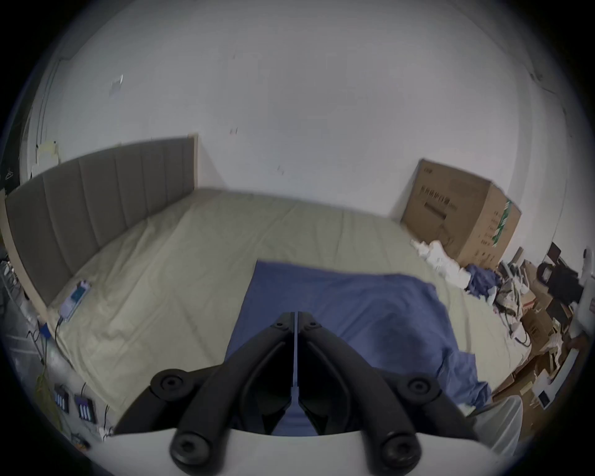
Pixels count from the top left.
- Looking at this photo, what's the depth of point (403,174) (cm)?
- The depth is 101.8 cm.
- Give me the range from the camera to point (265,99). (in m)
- Roughly 0.823 m.
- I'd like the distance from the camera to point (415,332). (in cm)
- Roughly 33.7 cm from the viewpoint.
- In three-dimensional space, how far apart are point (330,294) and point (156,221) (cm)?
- 74.7 cm or so.
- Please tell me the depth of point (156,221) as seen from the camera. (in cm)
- It's about 60.0 cm away.
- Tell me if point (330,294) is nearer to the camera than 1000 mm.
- Yes
